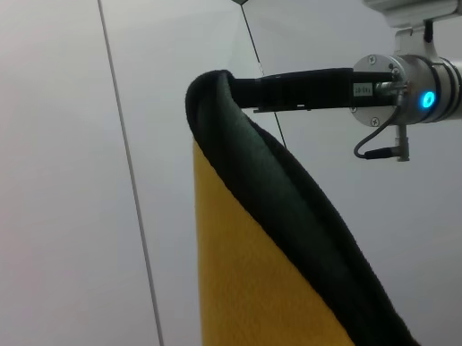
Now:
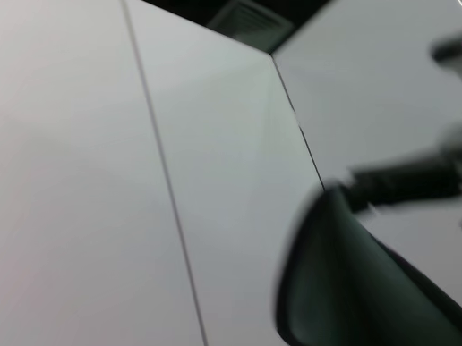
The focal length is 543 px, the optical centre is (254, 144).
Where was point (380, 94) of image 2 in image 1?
[349, 52]
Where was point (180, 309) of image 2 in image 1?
[128, 254]
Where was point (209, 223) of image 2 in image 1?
[164, 169]
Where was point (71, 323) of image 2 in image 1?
[9, 259]
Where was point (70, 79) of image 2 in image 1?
[21, 5]
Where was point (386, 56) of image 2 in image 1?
[357, 14]
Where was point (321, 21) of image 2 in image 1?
out of view
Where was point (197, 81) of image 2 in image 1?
[161, 24]
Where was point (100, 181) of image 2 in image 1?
[49, 117]
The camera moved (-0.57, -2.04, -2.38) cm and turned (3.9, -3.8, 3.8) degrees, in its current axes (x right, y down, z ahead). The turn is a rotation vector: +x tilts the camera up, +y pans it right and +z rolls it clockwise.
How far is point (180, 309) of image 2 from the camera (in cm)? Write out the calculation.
Same point in image 1: (128, 254)
Lens distortion: small
Corrected for the turn = (128, 254) rotated by (-3.9, 3.8, -3.8) degrees = (172, 298)
Shift in y = 298 - 309 = -11 px
Pixels from centre = 298 - 144 = 154 px
Depth = (focal length * move down - pixels from centre * move ahead) / shift = (543 * (-2.04) - 154 * (-2.38)) / (-11) = (-1107.72 - (-366.52)) / (-11) = -741.2 / (-11) = 67.4 cm
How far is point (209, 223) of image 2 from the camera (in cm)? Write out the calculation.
Same point in image 1: (164, 169)
Lens distortion: small
Corrected for the turn = (164, 169) rotated by (-3.9, 3.8, -3.8) degrees = (203, 211)
Shift in y = 211 - 223 = -12 px
Pixels from centre = 211 - 144 = 67 px
Depth = (focal length * move down - pixels from centre * move ahead) / shift = (543 * (-2.04) - 67 * (-2.38)) / (-12) = (-1107.72 - (-159.46)) / (-12) = -948.26 / (-12) = 79.0 cm
